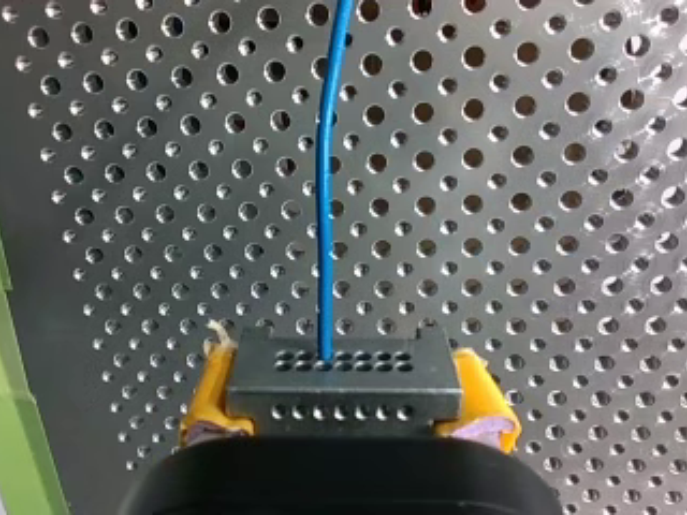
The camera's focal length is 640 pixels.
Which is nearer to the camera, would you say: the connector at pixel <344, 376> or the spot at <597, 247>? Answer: The connector at pixel <344, 376> is nearer.
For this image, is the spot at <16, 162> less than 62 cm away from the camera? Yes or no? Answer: yes
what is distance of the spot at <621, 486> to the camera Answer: The spot at <621, 486> sits about 32.7 cm away.
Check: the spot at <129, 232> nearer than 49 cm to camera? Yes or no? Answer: yes
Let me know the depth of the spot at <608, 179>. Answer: About 26.8 cm from the camera.
